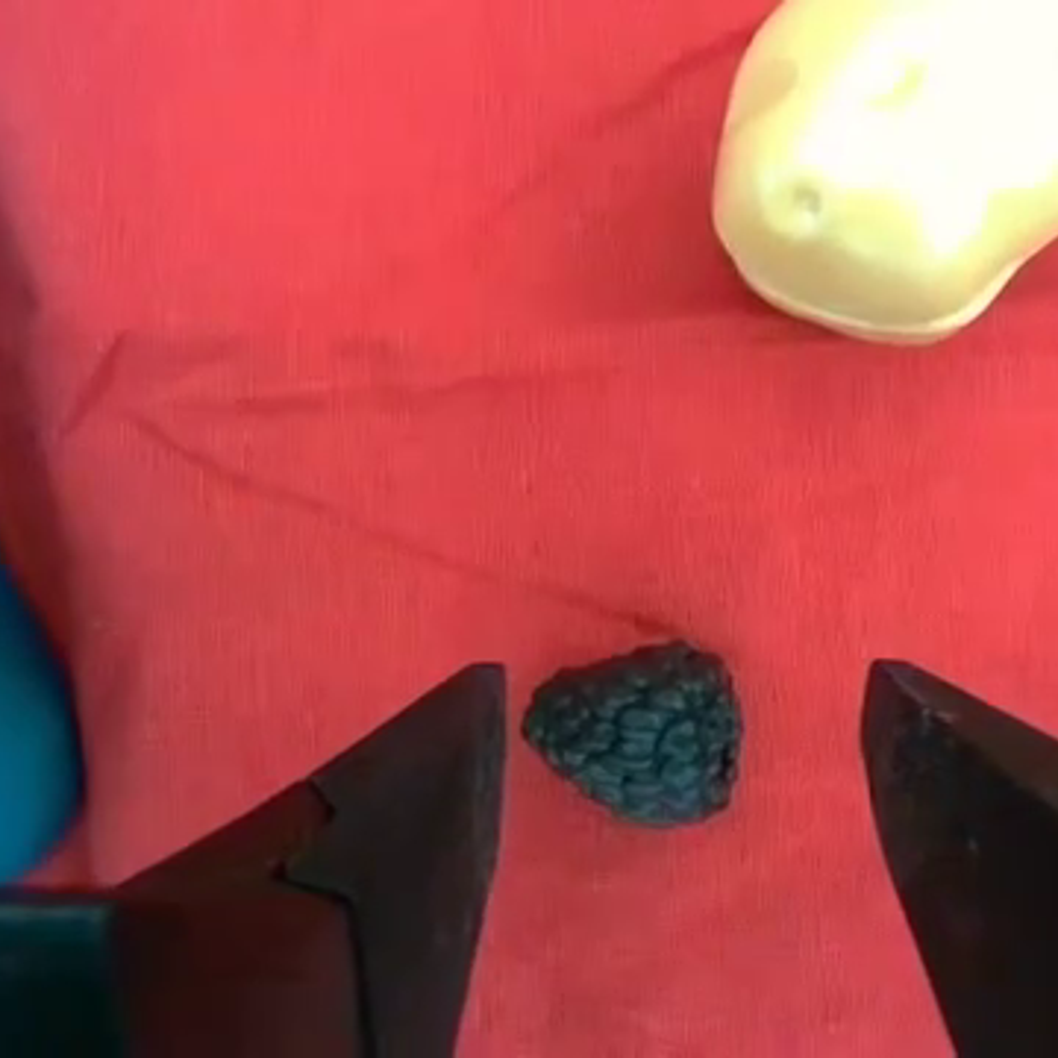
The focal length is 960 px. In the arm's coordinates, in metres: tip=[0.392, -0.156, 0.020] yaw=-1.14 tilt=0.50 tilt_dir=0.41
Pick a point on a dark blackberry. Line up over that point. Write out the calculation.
Dark blackberry: at (639, 730)
Where the gripper would land: (655, 704)
Error right in the picture ≈ -0.003 m
Error up in the picture ≈ -0.003 m
Picture right, in the arm's axes = (cos(yaw), sin(yaw)) = (cos(-1.14), sin(-1.14)) = (0.418, -0.909)
Picture up, in the arm's axes = (-sin(yaw), cos(yaw)) = (0.909, 0.418)
Move = error right * picture right + error up * picture up = -0.003 * (0.418, -0.909) + (-0.003) * (0.909, 0.418) = (-0.004, 0.001) m
Target = tip + move = (0.392, -0.156) + (-0.004, 0.001) = (0.388, -0.155) m
Distance to move = sqrt((-0.004)^2 + 0.001^2) = 0.004 m
Lined up already (within 0.02 m)? 0.004 < 0.02, so yes
